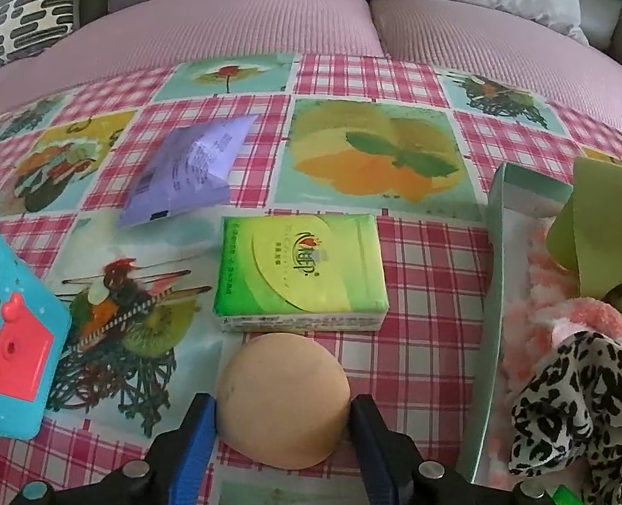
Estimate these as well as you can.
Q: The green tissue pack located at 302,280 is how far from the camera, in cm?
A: 12.8
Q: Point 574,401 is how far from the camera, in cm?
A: 7.7
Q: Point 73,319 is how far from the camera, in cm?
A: 14.6
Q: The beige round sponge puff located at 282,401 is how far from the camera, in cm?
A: 10.8
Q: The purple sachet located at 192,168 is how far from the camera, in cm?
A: 16.4
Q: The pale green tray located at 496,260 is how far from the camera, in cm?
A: 13.5
